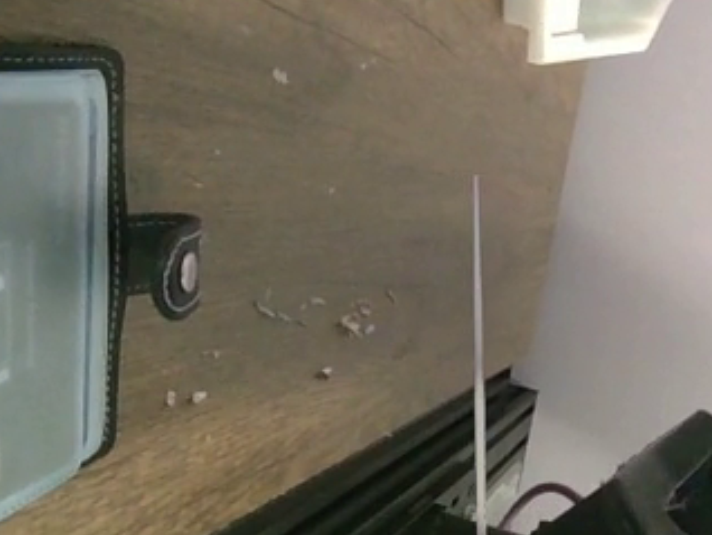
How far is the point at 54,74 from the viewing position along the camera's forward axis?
192mm

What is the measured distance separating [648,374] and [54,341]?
2.097 feet

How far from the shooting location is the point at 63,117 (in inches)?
7.65

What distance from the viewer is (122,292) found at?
0.23 metres

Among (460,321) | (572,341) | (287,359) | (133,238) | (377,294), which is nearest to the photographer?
(133,238)

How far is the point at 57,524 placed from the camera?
9.22 inches

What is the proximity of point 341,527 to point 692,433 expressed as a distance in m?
0.25

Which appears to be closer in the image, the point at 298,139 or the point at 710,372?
the point at 298,139

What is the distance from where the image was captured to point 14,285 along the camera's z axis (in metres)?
0.19

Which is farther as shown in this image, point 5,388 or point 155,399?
point 155,399

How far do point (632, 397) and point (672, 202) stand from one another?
6.95 inches

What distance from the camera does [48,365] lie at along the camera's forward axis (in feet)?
0.67

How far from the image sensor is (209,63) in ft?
0.83

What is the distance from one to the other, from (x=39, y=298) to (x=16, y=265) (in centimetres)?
1.0

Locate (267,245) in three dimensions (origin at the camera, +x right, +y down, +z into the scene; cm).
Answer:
(-2.9, -0.7, 30.4)

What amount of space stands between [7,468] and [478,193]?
0.35 metres

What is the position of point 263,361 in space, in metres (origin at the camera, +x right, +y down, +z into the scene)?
(-0.032, 0.033, 0.316)

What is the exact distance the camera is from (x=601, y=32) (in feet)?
1.52

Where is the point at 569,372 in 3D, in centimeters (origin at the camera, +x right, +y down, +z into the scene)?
(19.4, 9.6, 77.9)

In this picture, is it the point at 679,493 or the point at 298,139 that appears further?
the point at 298,139

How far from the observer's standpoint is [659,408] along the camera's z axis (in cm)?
74.8

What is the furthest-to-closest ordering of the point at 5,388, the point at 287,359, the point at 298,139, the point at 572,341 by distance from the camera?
the point at 572,341
the point at 287,359
the point at 298,139
the point at 5,388
